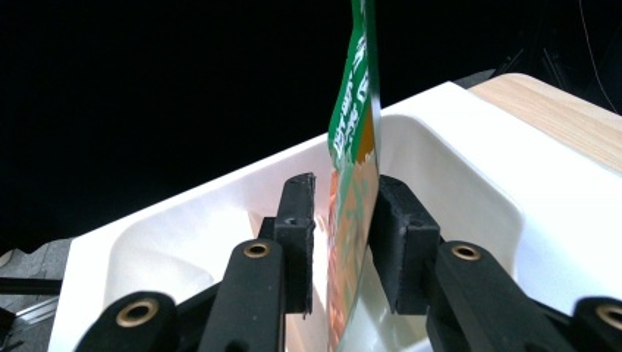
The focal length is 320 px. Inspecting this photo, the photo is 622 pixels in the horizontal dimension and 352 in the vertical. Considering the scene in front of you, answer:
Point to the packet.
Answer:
(357, 125)

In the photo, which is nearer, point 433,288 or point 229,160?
point 433,288

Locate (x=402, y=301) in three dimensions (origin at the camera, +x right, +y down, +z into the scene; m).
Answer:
(0.023, 0.031, 0.079)

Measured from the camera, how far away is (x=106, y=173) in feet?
3.200

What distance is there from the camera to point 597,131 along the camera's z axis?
343 mm

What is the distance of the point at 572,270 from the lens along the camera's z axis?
226 mm

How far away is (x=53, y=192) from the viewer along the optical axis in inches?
38.19

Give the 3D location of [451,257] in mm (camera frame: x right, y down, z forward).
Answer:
(30, 17, 68)

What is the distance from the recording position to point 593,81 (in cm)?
109.0

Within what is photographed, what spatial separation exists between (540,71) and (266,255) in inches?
58.66

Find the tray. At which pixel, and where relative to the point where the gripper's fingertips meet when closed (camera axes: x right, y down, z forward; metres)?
(476, 169), offset (0.091, -0.010, 0.079)

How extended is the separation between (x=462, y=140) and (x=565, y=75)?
1.158 meters

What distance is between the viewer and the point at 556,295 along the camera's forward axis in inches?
8.54

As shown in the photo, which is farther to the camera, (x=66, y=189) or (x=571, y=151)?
(x=66, y=189)

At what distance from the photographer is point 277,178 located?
24.6 cm

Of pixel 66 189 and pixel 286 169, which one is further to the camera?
pixel 66 189

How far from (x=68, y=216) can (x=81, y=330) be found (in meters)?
0.967

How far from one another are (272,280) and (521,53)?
145.7 cm

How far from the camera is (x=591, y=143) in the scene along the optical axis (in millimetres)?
333
